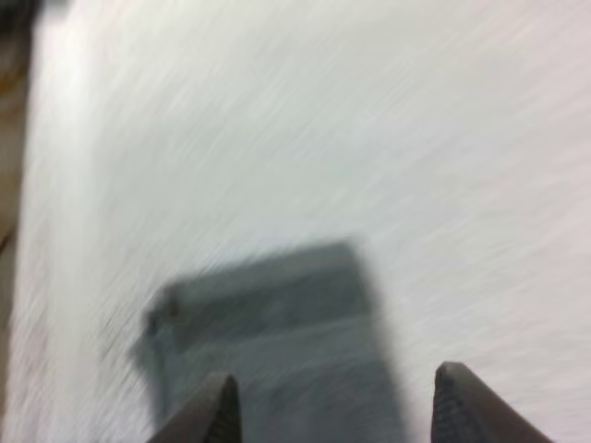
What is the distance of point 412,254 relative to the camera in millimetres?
361

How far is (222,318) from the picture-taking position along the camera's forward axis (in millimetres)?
351

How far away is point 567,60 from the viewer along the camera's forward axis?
0.380 metres

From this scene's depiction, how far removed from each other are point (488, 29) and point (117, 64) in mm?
253

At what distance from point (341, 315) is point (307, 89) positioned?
6.02 inches

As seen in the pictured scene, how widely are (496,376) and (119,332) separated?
0.766ft

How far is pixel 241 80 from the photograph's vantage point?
382 mm

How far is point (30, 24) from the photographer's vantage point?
39.2cm

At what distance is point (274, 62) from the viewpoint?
15.11 inches

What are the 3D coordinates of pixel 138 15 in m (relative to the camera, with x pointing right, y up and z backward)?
(-0.116, 0.149, -0.391)

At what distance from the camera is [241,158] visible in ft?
1.224

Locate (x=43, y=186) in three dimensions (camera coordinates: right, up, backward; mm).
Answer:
(-172, 29, -371)

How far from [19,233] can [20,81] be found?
0.106 metres

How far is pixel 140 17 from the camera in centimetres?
39.0

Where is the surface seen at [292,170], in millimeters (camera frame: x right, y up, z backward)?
(-10, 41, -371)

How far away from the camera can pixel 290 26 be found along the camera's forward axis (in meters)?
0.387

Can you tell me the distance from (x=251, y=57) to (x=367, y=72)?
79 mm

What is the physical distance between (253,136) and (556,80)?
0.205 m
